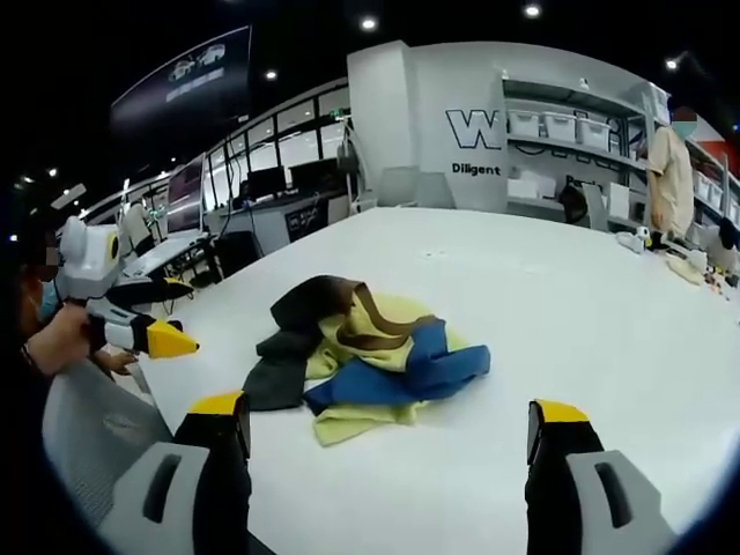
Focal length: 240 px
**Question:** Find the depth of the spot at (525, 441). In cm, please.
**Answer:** 16.5 centimetres

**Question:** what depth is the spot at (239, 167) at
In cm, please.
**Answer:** 405.5 centimetres

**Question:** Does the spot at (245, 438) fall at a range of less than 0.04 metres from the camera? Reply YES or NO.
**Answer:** NO

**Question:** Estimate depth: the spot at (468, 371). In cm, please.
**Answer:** 21.1 centimetres

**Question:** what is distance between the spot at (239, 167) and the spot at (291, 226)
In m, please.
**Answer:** 3.573 metres

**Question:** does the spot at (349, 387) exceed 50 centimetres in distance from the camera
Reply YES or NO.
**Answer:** NO

